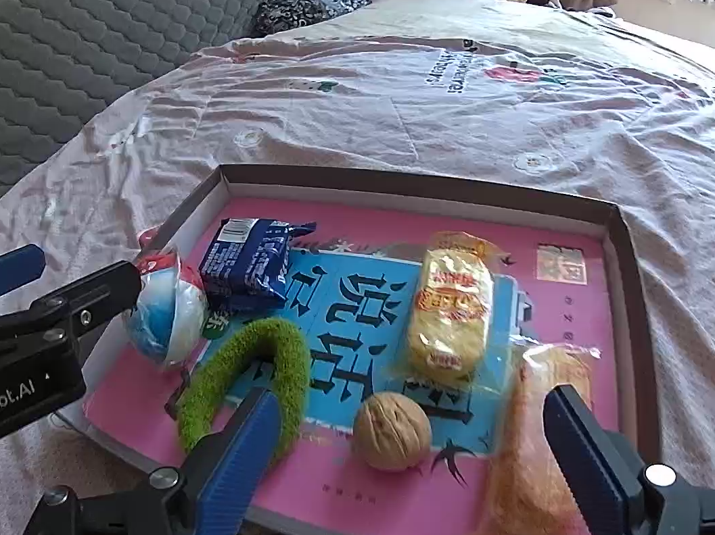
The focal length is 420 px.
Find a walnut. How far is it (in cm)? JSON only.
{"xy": [391, 430], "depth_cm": 15.9}
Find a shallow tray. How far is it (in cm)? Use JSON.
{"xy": [638, 321], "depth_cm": 19.5}
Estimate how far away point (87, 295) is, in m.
0.115
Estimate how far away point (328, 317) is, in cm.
23.1
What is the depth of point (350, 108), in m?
0.409
